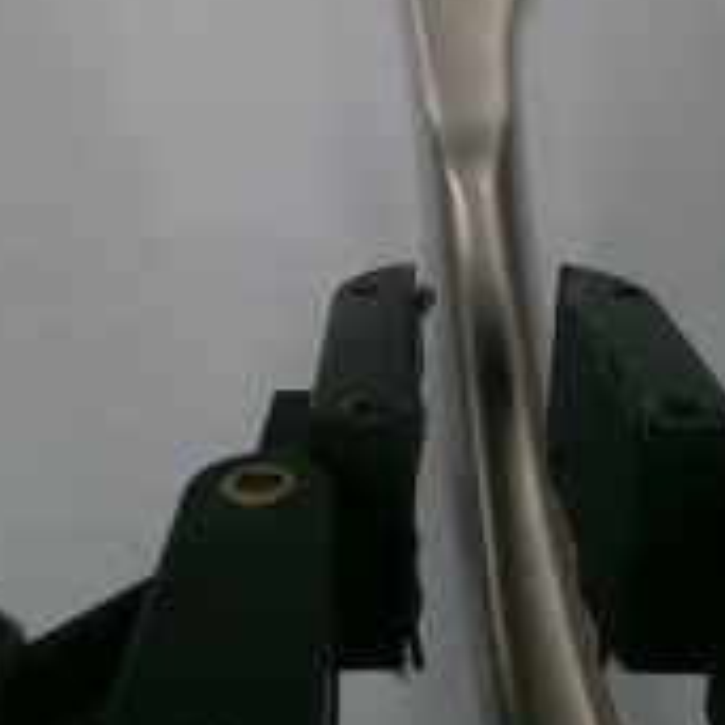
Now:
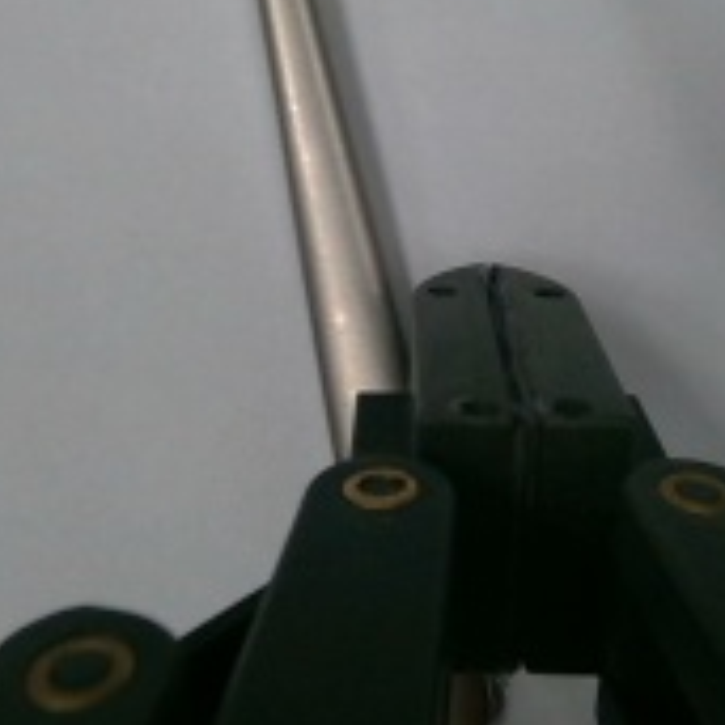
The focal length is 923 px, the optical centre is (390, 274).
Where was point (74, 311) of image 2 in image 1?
[205, 76]
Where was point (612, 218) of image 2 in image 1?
[683, 89]
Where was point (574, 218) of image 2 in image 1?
[652, 82]
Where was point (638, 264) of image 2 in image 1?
[696, 131]
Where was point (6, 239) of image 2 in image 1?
[153, 0]
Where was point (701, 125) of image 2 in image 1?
out of view
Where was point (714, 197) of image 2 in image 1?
out of view
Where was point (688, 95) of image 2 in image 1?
out of view
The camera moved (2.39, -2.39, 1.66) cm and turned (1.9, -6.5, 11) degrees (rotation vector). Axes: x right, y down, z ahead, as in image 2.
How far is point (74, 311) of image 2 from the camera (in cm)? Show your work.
Match in image 1: (205, 76)
Lens distortion: small
With the camera's turn undone = (205, 76) rotated by (-1.9, 6.5, -11) degrees = (282, 139)
Shift in x = 282 - 74 = 208 px
Pixels from centre = 282 - 390 = -108 px
Depth = (focal length * move right - pixels from centre * move ahead) / shift = (923 * 2.39 - (-108) * 1.66) / 208 = (2205.97 - (-179.28)) / 208 = 2385.25 / 208 = 11.5 cm
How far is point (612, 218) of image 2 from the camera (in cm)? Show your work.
Match in image 1: (683, 89)
Lens distortion: small
With the camera's turn undone = (683, 89) rotated by (-1.9, 6.5, -11) degrees = (760, 49)
Shift in y = 49 - 218 = -169 px
Pixels from centre = 49 - 274 = -225 px
Depth = (focal length * move down - pixels from centre * move ahead) / shift = (923 * (-2.39) - (-225) * 1.66) / (-169) = (-2205.97 - (-373.5)) / (-169) = -1832.47 / (-169) = 10.8 cm
